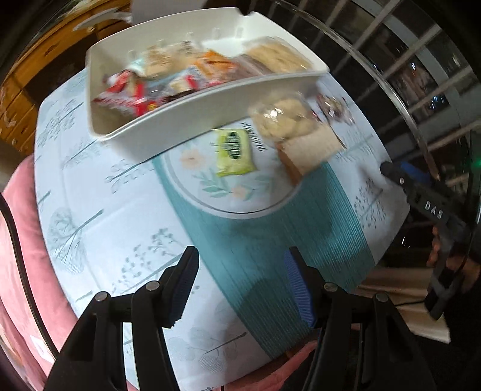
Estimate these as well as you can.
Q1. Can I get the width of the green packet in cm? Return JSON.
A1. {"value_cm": 4.0}

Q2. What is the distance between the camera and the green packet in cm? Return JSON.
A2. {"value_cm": 22.0}

